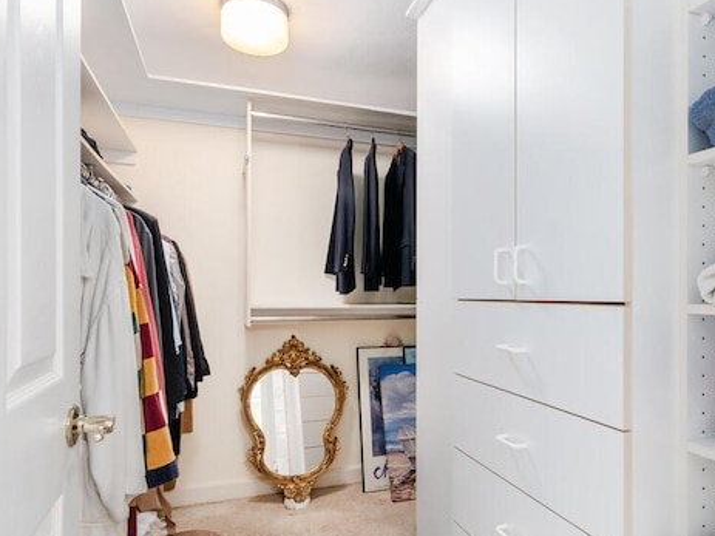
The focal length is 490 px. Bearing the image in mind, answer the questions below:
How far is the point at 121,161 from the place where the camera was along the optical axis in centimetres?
283

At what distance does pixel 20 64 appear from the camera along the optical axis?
2.29ft

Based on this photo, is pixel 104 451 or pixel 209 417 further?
pixel 209 417

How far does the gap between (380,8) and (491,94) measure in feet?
3.87

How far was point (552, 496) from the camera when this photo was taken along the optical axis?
0.95 meters

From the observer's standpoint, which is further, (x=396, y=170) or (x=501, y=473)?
(x=396, y=170)

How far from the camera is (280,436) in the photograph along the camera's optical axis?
2.90 metres

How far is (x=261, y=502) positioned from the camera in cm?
282

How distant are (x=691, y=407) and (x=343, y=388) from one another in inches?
91.9

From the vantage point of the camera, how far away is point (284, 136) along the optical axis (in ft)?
9.93

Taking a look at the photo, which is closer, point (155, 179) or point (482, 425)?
point (482, 425)

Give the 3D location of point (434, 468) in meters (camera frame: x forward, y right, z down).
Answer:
(1.72, 0.28, 0.72)

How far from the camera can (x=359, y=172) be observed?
307cm

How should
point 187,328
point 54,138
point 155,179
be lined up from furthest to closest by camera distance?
point 155,179 → point 187,328 → point 54,138

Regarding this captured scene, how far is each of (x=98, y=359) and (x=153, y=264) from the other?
72 cm

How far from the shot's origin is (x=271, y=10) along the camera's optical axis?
2.15 meters

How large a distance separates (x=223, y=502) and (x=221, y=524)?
287 mm

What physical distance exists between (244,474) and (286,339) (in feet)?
2.73

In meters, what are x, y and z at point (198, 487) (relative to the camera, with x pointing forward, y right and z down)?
(2.85, -0.90, 1.26)

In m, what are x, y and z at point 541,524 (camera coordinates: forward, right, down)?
(0.98, 0.39, 0.54)

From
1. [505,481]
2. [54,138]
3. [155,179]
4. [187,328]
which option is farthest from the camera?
[155,179]

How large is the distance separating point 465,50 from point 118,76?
5.74 feet

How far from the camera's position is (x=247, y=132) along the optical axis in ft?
9.05
